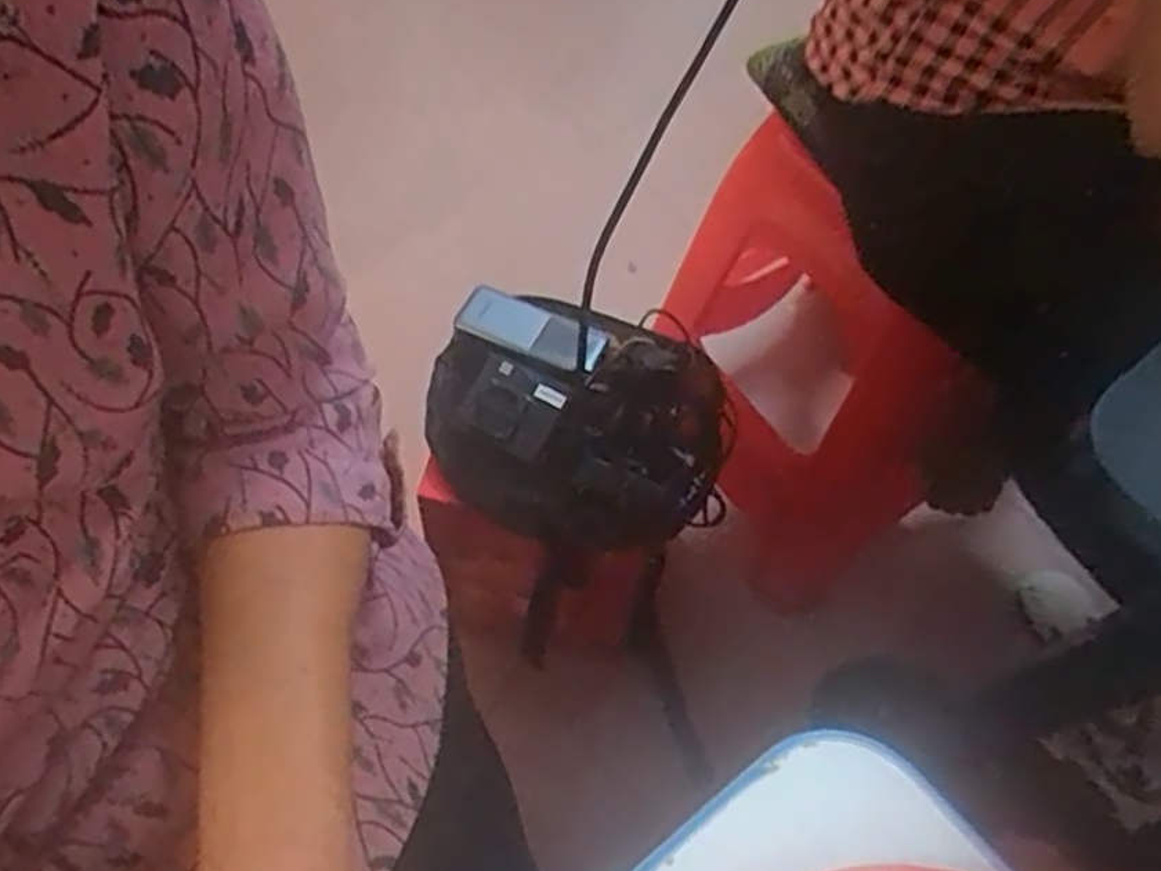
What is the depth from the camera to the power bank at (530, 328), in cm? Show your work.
Opposite edges: (463, 304), (601, 355)
Real size across the view ≈ 12.9 cm
Size in the image = √((601 − 463)² + (355 − 304)²) = 147 px
Focal length ≈ 900 px
Distance from the camera = focal length × real size / size in the image = 900 × 12.9 / 147 = 79.0 cm
